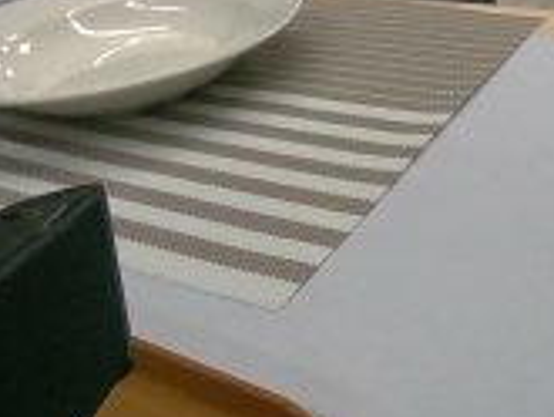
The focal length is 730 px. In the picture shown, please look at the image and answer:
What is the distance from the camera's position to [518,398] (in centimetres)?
20.0

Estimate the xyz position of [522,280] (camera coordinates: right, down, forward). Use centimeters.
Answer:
(8.4, 2.5, 24.2)

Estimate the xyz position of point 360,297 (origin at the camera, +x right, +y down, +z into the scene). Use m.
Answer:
(0.030, 0.031, 0.253)

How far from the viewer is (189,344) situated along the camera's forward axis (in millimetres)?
252

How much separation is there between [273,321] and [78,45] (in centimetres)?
30.7

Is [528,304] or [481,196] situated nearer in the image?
[528,304]

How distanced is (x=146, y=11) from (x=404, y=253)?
0.310 meters

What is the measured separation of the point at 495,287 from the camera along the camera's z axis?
9.55 inches

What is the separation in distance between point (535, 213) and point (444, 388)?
0.315 ft

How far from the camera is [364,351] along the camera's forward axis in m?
0.231

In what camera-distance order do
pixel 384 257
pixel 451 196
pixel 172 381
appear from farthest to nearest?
pixel 451 196
pixel 384 257
pixel 172 381

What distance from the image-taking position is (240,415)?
211mm

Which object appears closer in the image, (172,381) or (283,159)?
(172,381)

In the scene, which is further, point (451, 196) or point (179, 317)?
point (451, 196)

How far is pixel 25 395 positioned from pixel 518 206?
240mm

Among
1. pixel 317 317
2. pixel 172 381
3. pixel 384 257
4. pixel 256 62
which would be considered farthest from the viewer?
pixel 256 62

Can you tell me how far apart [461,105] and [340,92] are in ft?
0.228

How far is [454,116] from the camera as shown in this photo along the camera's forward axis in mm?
354

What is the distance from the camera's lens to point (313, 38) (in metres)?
0.473

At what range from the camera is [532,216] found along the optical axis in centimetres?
27.1

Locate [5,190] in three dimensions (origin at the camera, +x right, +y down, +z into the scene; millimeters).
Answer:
(-122, -8, 371)

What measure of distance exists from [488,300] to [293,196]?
108mm

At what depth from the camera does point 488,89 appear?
1.216 ft
